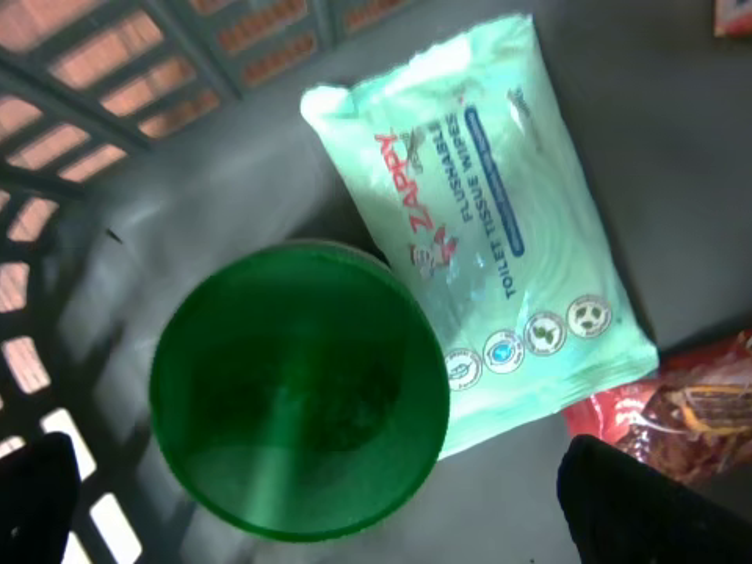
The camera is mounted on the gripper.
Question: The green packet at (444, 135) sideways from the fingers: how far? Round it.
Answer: Approximately 4 cm right.

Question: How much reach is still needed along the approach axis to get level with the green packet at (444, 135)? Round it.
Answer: 9 cm or so.

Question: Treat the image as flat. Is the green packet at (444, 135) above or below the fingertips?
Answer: In the image, the green packet at (444, 135) is above the fingertips.

